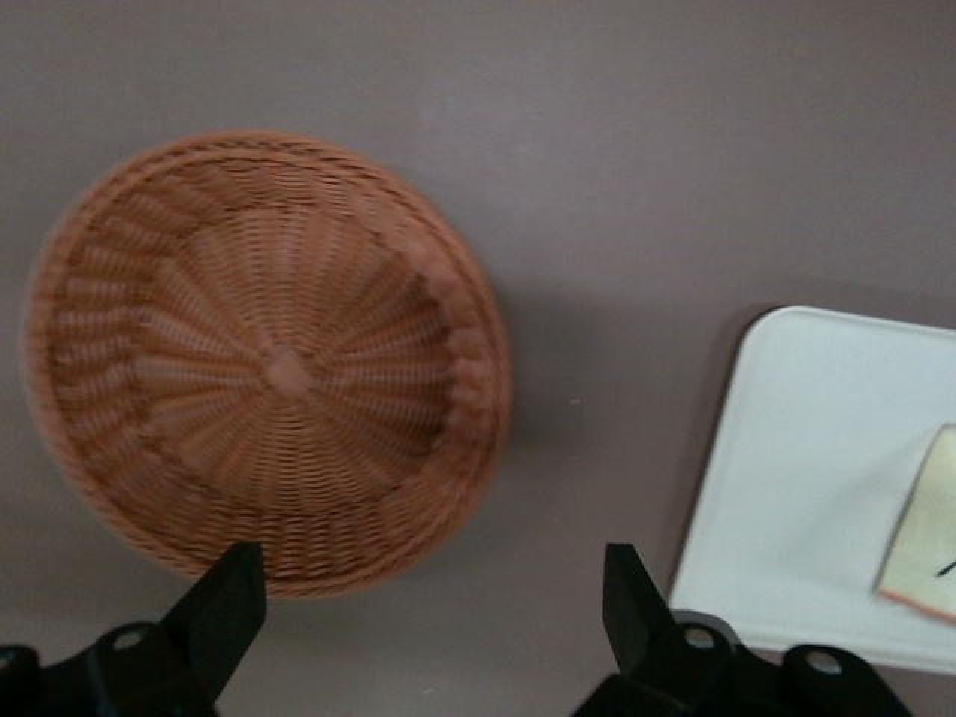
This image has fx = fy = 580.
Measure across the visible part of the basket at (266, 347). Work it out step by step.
Actual size ≈ 29.2 cm
Edges: (28, 305), (507, 418)
Size in pixels = sqrt((507 - 28)^2 + (418 - 305)^2) = 492 px
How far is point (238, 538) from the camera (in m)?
0.40
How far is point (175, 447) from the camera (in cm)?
40.6
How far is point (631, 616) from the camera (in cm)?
11.9
